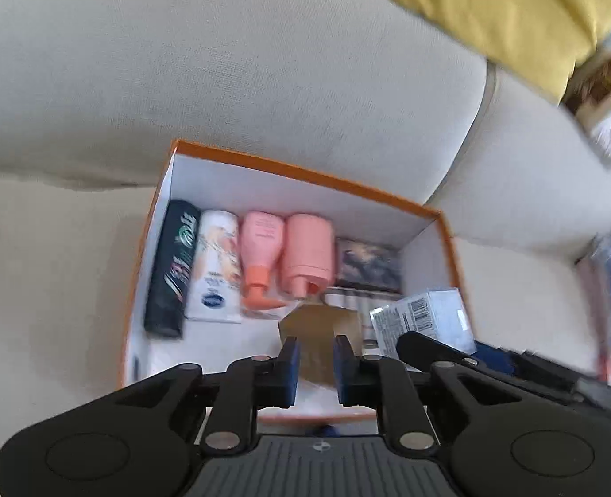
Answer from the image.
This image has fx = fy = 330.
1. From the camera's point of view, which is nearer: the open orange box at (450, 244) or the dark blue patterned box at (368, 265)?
The open orange box is closest.
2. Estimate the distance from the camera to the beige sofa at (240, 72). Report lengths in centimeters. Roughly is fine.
That's 29 centimeters.
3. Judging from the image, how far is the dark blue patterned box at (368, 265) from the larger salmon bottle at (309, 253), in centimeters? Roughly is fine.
Approximately 9 centimeters.
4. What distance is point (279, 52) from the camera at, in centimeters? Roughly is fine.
Its depth is about 29 centimeters.
